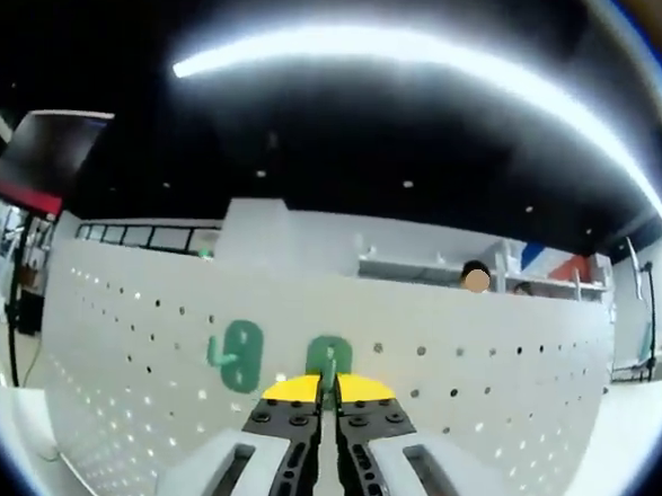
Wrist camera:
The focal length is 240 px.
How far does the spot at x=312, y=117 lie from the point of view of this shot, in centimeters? approximately 183.3 centimeters
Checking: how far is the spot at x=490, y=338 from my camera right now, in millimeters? approximately 119 millimeters
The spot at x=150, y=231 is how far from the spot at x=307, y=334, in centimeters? approximately 497.3 centimeters
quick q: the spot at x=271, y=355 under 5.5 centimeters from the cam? no
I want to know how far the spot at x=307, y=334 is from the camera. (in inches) approximately 5.0 inches
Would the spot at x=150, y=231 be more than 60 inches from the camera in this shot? yes
